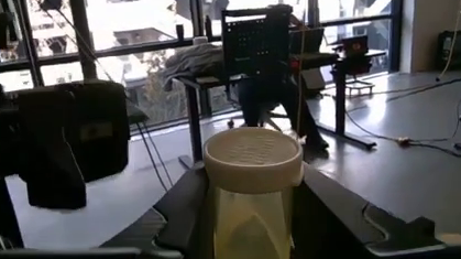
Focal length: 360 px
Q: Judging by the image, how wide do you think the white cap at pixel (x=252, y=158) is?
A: 2.4 cm
